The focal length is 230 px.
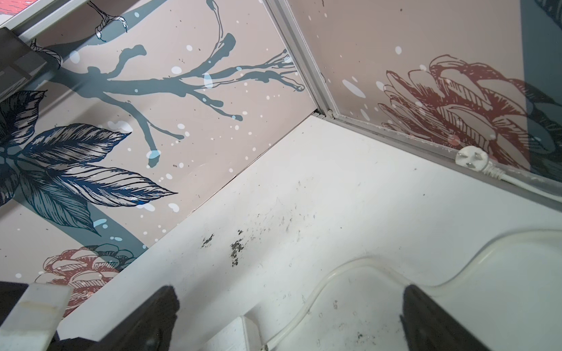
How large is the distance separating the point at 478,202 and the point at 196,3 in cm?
55.7

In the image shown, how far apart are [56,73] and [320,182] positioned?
20.66 inches

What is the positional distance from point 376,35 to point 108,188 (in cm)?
60.5

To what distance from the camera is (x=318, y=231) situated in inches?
12.02

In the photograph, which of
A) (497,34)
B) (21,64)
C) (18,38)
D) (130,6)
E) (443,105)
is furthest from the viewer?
(130,6)

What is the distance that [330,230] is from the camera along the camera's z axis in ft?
0.970

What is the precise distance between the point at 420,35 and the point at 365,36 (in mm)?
90

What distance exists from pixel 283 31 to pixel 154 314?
0.546 m

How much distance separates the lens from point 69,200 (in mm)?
516

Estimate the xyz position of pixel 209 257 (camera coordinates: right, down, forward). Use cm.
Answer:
(-12.2, 13.0, 40.2)

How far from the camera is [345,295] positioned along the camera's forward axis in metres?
0.231

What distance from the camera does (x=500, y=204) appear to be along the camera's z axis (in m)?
0.205

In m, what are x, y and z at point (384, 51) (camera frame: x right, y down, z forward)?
(0.144, -0.161, 0.305)

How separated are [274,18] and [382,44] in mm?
290

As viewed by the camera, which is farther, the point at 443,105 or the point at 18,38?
the point at 18,38

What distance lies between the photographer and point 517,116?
21.8 cm

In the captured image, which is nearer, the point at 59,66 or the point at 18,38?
the point at 18,38

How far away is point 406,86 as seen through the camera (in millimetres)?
317

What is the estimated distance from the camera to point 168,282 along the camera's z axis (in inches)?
16.35

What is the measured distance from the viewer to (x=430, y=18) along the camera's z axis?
0.722ft

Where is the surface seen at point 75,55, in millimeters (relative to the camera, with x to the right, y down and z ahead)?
(-384, -212, 432)

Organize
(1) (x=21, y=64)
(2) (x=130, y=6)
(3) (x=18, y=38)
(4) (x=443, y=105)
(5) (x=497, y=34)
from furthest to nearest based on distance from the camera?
(2) (x=130, y=6) > (3) (x=18, y=38) > (1) (x=21, y=64) > (4) (x=443, y=105) > (5) (x=497, y=34)

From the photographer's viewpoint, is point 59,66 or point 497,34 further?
point 59,66
